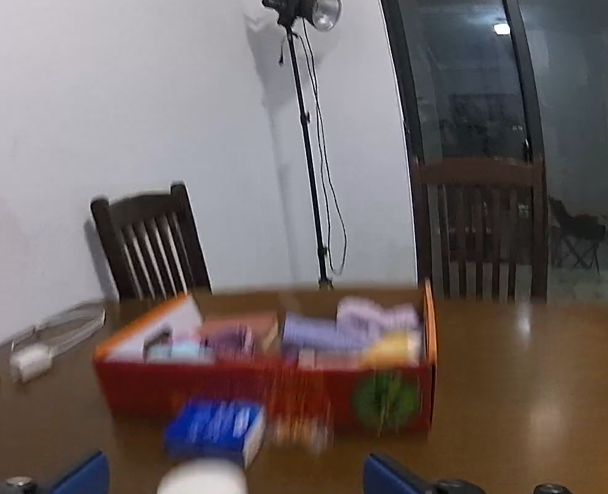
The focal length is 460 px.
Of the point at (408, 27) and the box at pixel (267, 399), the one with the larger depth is the point at (408, 27).
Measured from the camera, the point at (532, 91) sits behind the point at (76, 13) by 0.77 m.
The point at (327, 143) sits 2.00 m from the camera.
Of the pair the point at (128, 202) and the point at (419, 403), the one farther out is the point at (128, 202).
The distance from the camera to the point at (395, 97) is 1.89 m.
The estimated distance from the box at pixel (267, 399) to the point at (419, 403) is 0.13 m.
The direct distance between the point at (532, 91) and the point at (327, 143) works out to 0.96 m.
